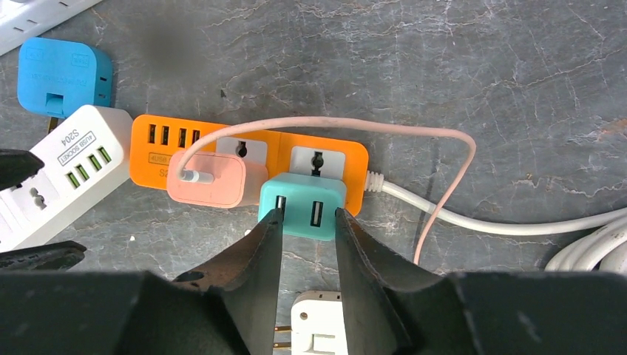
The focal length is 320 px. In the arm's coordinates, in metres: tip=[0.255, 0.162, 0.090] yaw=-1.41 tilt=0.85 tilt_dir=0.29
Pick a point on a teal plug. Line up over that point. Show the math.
Teal plug: at (303, 190)
Where the gripper would land: (310, 214)
Gap right in the image ~ -0.003 m
Gap up in the image ~ 0.012 m
Image right, in the arm's axes = (cos(yaw), sin(yaw)) = (cos(-1.41), sin(-1.41)) = (0.160, -0.987)
Image up, in the arm's axes = (-sin(yaw), cos(yaw)) = (0.987, 0.160)
Move = gap right * image right + gap up * image up = -0.003 * (0.160, -0.987) + 0.012 * (0.987, 0.160) = (0.011, 0.005) m
Goal = tip + move = (0.255, 0.162) + (0.011, 0.005) = (0.266, 0.167) m
Length of the move = sqrt(0.011**2 + 0.005**2) = 0.012 m
Lined up before the move (within 0.02 m)? 0.012 < 0.02, so yes
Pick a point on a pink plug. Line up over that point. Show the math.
Pink plug: at (211, 181)
Where the gripper would land: (310, 214)
Gap right in the image ~ -0.050 m
Gap up in the image ~ 0.015 m
Image right, in the arm's axes = (cos(yaw), sin(yaw)) = (cos(-1.41), sin(-1.41)) = (0.160, -0.987)
Image up, in the arm's axes = (-sin(yaw), cos(yaw)) = (0.987, 0.160)
Move = gap right * image right + gap up * image up = -0.050 * (0.160, -0.987) + 0.015 * (0.987, 0.160) = (0.007, 0.052) m
Goal = tip + move = (0.255, 0.162) + (0.007, 0.052) = (0.262, 0.214) m
Length of the move = sqrt(0.007**2 + 0.052**2) = 0.052 m
Lined up before the move (within 0.02 m)? 0.052 >= 0.02, so no
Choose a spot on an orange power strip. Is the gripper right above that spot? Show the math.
Orange power strip: at (159, 151)
Where the gripper would land: (310, 214)
Gap right in the image ~ -0.109 m
Gap up in the image ~ 0.033 m
Image right, in the arm's axes = (cos(yaw), sin(yaw)) = (cos(-1.41), sin(-1.41)) = (0.160, -0.987)
Image up, in the arm's axes = (-sin(yaw), cos(yaw)) = (0.987, 0.160)
Move = gap right * image right + gap up * image up = -0.109 * (0.160, -0.987) + 0.033 * (0.987, 0.160) = (0.015, 0.113) m
Goal = tip + move = (0.255, 0.162) + (0.015, 0.113) = (0.270, 0.275) m
Length of the move = sqrt(0.015**2 + 0.113**2) = 0.114 m
Lined up (within 0.02 m)? 0.114 >= 0.02, so no
